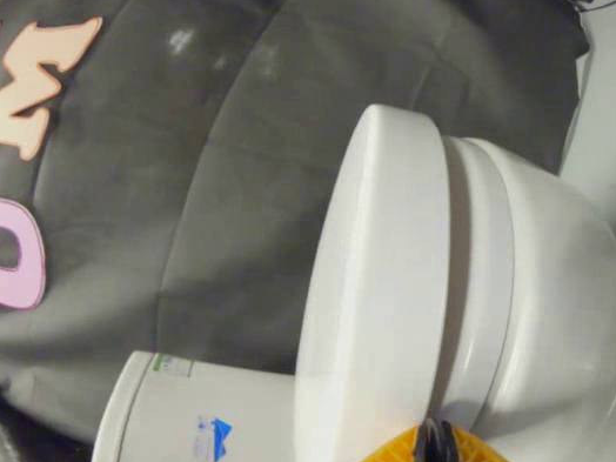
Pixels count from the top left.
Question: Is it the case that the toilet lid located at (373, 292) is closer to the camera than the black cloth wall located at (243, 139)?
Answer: yes

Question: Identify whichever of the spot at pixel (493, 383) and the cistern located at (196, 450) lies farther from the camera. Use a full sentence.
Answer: Given the spot at pixel (493, 383) and the cistern located at (196, 450), the farther one from the lens is the cistern located at (196, 450).

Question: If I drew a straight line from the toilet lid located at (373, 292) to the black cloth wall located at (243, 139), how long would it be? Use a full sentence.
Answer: The black cloth wall located at (243, 139) lies at a distance from the toilet lid located at (373, 292) of about 63.7 centimetres.

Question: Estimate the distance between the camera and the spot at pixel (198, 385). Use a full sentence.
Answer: Relative to the camera, the spot at pixel (198, 385) sits at a depth of 53.7 centimetres.

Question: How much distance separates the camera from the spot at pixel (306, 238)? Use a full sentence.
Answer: The z-distance from the camera to the spot at pixel (306, 238) is 72.9 centimetres.

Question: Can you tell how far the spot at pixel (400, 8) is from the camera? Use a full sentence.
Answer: The z-distance from the camera to the spot at pixel (400, 8) is 66.7 centimetres.

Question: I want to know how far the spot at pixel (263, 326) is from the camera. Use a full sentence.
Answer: The spot at pixel (263, 326) has a depth from the camera of 75.3 centimetres.

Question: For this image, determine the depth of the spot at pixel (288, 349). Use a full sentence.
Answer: The camera is separated from the spot at pixel (288, 349) by 75.9 centimetres.

